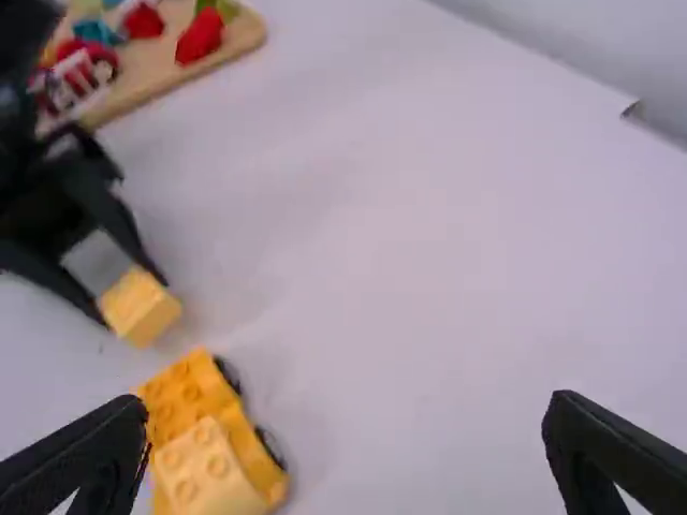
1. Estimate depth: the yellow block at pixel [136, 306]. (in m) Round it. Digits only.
0.22
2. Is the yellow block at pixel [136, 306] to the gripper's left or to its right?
left
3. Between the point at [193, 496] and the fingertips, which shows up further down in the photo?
the point at [193, 496]
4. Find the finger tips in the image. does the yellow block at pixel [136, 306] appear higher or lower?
higher
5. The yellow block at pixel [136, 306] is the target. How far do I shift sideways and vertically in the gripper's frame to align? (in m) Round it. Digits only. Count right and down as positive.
[-0.11, 0.05]
